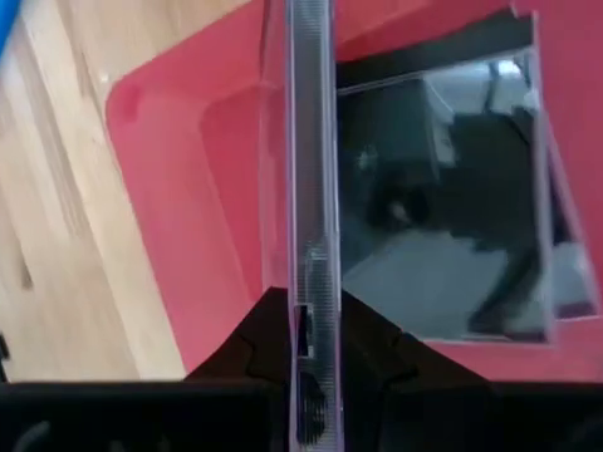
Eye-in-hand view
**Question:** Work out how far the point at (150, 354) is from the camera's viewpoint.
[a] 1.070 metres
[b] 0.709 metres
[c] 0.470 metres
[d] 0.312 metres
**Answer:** [d]

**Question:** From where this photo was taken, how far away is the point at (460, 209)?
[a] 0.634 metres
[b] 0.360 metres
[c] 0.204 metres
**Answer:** [c]

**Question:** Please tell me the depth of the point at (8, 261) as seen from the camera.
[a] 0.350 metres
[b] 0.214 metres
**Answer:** [a]

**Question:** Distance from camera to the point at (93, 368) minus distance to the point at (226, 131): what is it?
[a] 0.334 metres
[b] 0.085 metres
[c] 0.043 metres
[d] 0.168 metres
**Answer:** [b]

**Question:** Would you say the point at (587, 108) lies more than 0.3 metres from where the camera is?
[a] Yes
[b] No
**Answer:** [b]

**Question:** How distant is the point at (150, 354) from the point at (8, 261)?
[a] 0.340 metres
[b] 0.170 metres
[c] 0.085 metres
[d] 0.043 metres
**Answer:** [b]

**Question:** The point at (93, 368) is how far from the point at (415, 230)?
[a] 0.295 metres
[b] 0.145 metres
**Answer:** [a]

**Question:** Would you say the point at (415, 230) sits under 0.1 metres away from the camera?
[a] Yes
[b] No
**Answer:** [b]

